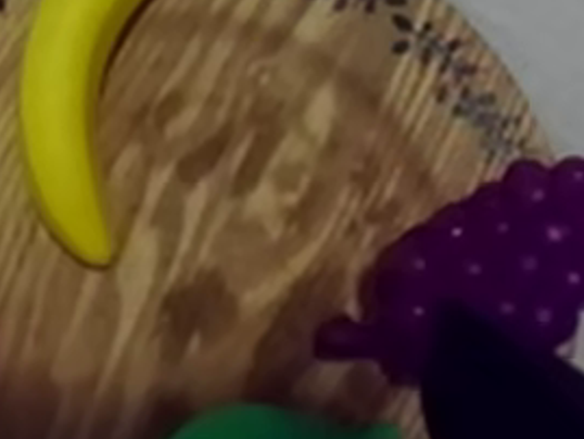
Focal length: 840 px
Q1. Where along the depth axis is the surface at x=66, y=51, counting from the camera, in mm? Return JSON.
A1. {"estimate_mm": 308}

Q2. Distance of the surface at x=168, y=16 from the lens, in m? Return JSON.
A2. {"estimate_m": 0.349}

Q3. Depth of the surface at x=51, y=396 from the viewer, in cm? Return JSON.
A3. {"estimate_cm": 32.5}

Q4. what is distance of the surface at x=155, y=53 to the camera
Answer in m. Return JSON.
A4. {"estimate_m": 0.348}

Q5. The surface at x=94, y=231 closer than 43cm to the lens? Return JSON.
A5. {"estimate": true}

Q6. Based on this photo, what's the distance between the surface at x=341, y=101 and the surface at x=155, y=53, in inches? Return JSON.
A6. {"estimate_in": 3.2}

